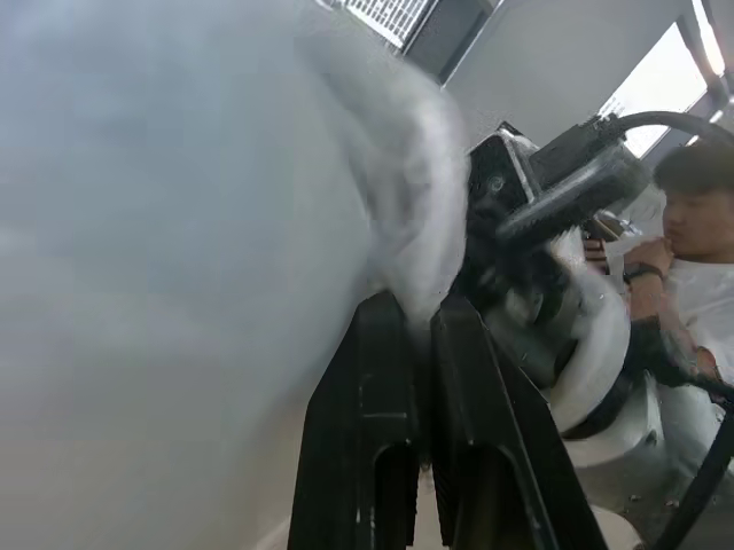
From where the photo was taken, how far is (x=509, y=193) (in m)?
0.13

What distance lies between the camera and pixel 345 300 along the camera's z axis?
9.5cm

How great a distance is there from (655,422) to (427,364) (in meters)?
0.14

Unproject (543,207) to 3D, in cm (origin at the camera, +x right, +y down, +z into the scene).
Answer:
(4.9, -1.9, 12.6)

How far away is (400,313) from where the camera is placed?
0.08m

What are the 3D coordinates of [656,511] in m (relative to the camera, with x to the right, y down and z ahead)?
(0.118, 0.096, 0.184)

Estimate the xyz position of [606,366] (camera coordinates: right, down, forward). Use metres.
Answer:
(0.065, 0.024, 0.124)

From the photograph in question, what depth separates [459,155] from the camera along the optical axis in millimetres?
84

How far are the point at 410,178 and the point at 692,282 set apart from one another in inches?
41.55

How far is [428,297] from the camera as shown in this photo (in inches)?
3.18

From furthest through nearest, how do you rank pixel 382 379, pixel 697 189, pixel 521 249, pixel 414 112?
pixel 697 189 → pixel 521 249 → pixel 414 112 → pixel 382 379

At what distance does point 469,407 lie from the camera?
63mm

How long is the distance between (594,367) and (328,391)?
0.294 feet

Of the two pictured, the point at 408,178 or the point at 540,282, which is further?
the point at 540,282

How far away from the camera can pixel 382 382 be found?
0.216ft

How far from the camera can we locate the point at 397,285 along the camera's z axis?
3.36 inches

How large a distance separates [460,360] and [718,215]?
110.6 cm

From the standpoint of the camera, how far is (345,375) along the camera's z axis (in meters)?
0.07

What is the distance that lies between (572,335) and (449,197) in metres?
0.07

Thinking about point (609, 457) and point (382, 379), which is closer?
point (382, 379)

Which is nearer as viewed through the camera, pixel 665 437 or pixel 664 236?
pixel 665 437

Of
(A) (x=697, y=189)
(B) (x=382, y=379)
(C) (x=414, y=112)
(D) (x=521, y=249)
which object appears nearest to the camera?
(B) (x=382, y=379)

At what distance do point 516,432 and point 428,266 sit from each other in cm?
3.2
